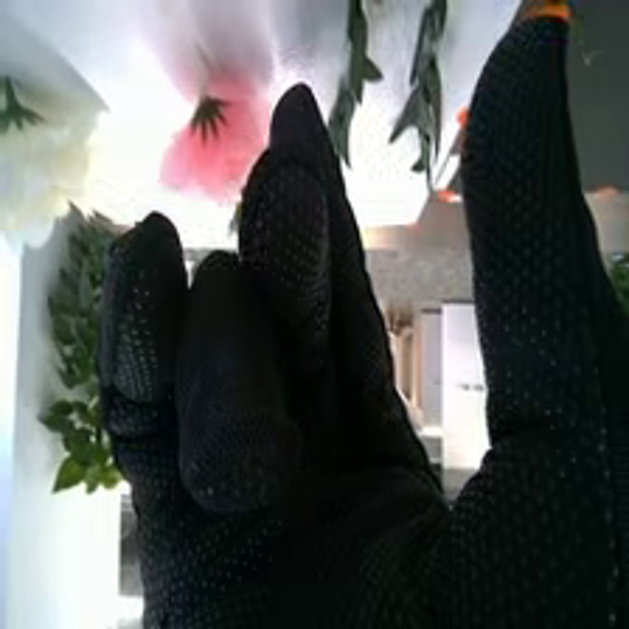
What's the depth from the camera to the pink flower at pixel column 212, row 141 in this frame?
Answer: 14.4 centimeters.
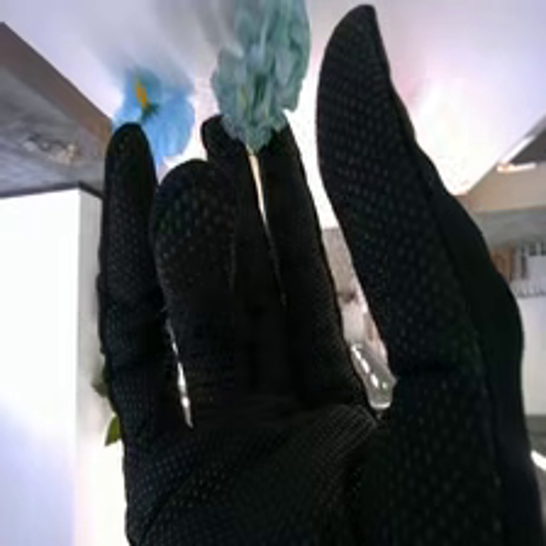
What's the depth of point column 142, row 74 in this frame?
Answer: 14.9 centimeters.
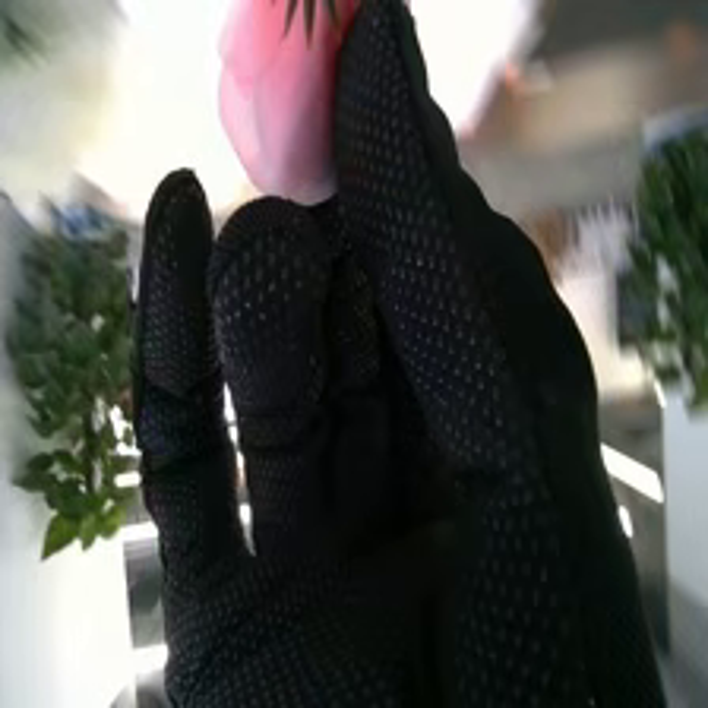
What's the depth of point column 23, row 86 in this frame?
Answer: 13.5 centimeters.
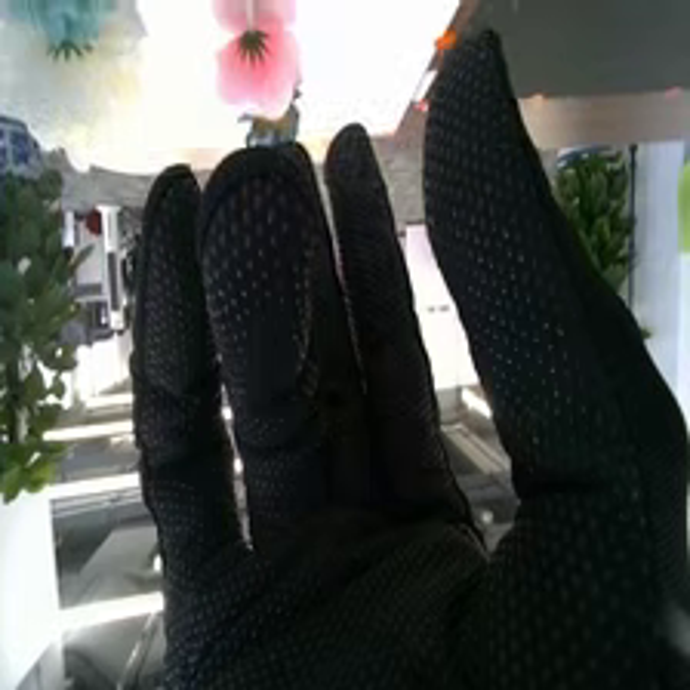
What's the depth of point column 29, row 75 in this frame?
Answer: 18.8 centimeters.
